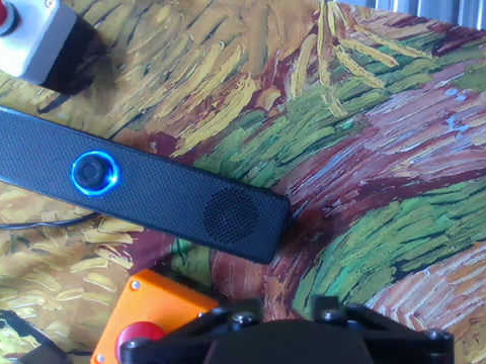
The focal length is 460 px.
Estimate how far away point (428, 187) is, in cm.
42.2
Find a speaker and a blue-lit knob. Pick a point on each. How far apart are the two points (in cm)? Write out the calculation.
Speaker: at (32, 153), depth ≈ 37.0 cm
Blue-lit knob: at (95, 168), depth ≈ 36.5 cm
Gap across the image ≈ 5.4 cm
Depth gap = 37.0 − 36.5 = 0.5 cm
Total distance = √(gap across the image² + depth gap²) = √(5.4² + 0.5²) = 5.4 cm
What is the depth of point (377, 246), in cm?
42.1
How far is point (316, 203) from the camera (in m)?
0.421
